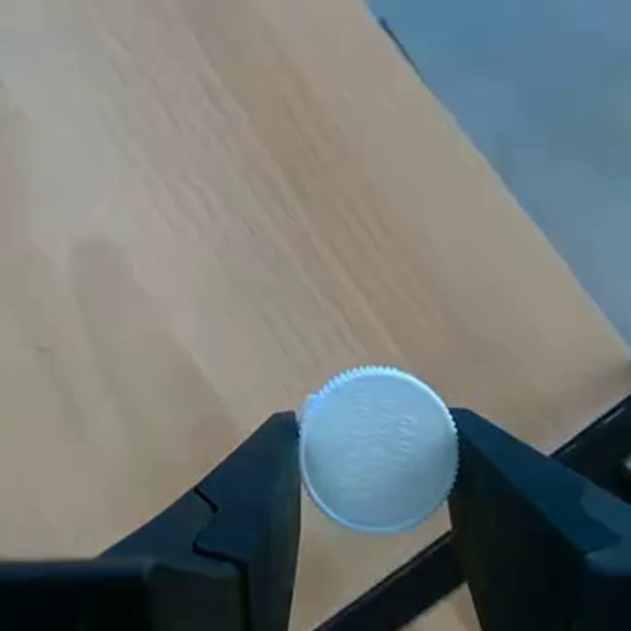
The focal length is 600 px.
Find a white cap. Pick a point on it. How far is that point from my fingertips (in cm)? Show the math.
Where the fingertips would meet: pixel (381, 434), depth ≈ 10.9 cm
White cap: pixel (377, 445), depth ≈ 9.2 cm
Ahead = object depth - fingertip depth = 9.2 - 10.9 = -1.7 cm
Right of the fingertips ≈ -0.2 cm
Down from the fingertips ≈ -0.1 cm
Total distance = sqrt(ahead^2 + right^2 + down^2) = sqrt((-1.7)^2 + (-0.2)^2 + (-0.1)^2) = 1.7 cm
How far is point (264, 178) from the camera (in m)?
0.194
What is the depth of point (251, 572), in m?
0.061
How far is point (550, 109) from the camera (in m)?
1.229
